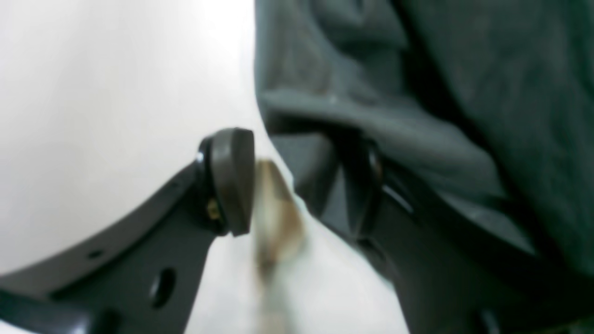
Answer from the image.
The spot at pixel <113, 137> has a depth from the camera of 15 centimetres.
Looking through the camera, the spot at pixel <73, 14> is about 15 centimetres away.
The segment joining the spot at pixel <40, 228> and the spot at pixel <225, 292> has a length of 12 centimetres.
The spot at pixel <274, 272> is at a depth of 14 centimetres.
